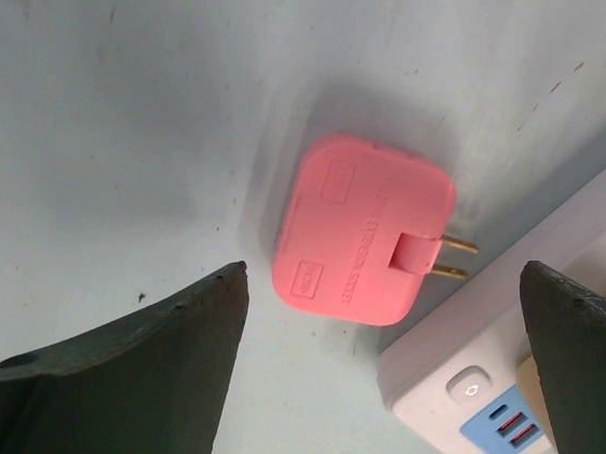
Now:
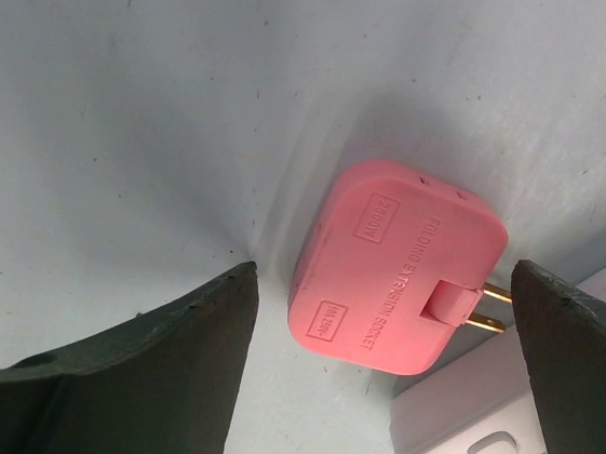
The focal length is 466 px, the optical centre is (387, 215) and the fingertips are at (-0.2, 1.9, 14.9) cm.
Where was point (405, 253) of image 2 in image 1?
[367, 210]
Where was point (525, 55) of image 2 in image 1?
[451, 32]
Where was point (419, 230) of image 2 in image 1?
[377, 189]
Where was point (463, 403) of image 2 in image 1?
[438, 344]
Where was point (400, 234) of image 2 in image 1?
[361, 194]
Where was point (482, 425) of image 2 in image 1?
[455, 360]
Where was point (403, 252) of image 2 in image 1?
[365, 210]
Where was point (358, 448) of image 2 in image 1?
[351, 406]
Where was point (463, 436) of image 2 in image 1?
[440, 372]
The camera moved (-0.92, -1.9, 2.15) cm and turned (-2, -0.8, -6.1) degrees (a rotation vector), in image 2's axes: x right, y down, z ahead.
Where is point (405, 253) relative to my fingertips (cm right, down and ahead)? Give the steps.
Match in image 1: (367, 210)
Lens distortion: small
With the camera's turn undone = (367, 210) rotated by (2, 0.8, 6.1) degrees = (375, 192)
Parallax in y = 192 - 253 = -61 px
Pixels from centre = 192 - 215 = -23 px
Depth = (focal length * move down - pixels from centre * move ahead) / parallax = (466 * (-1.9) - (-23) * 2.15) / (-61) = (-885.4 - (-49.45)) / (-61) = -835.95 / (-61) = 13.7 cm
Right of the camera = (x - centre x) * depth / focal length = (405 - 387) * 13.7 / 466 = 0.5 cm
Down from the camera = (y - centre y) * depth / focal length = (253 - 215) * 13.7 / 466 = 1.1 cm
Offset = (right, down, depth) - fingertips = (0.5, 1.1, 13.7) - (-0.2, 1.9, 14.9) = (0.7, -0.8, -1.2) cm
Would the fingertips close on that exact spot? maybe
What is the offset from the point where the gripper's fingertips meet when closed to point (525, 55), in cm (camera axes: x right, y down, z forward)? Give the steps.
Match in image 1: (451, 32)
Lens distortion: small
With the camera's turn undone = (451, 32) rotated by (2, 0.8, 6.1) degrees = (479, 21)
Parallax in x = 479 - 525 = -46 px
Pixels from centre = 479 - 387 = 92 px
Depth = (focal length * move right - pixels from centre * move ahead) / parallax = (466 * (-0.92) - 92 * 2.15) / (-46) = (-428.72 - 197.8) / (-46) = -626.52 / (-46) = 13.6 cm
Right of the camera = (x - centre x) * depth / focal length = (525 - 387) * 13.6 / 466 = 4.0 cm
Down from the camera = (y - centre y) * depth / focal length = (55 - 215) * 13.6 / 466 = -4.7 cm
Offset = (right, down, depth) - fingertips = (4.0, -4.7, 13.6) - (-0.2, 1.9, 14.9) = (4.2, -6.6, -1.3) cm
Would the fingertips close on that exact spot? no
